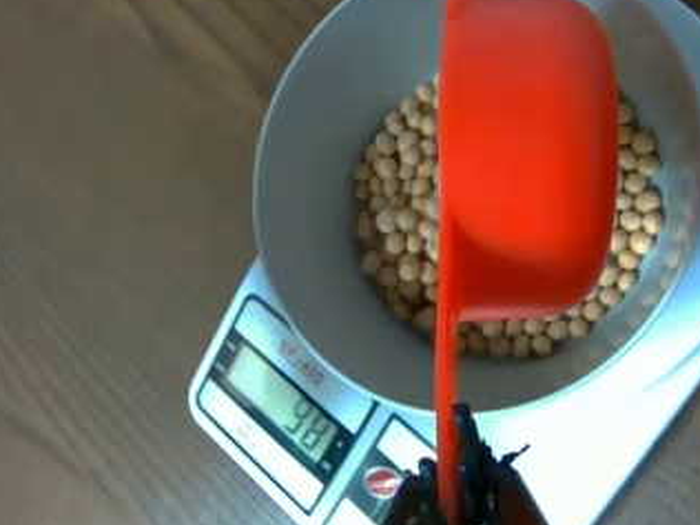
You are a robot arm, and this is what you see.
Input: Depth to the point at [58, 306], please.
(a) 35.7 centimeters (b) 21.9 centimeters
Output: (a)
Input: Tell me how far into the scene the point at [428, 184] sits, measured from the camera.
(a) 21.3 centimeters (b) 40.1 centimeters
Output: (a)
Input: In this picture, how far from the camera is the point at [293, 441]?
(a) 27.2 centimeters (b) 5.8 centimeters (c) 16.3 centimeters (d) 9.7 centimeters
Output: (a)
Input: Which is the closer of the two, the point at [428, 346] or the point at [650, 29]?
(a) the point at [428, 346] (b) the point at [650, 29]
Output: (b)
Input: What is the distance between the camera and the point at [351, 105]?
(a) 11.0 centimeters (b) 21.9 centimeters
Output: (b)
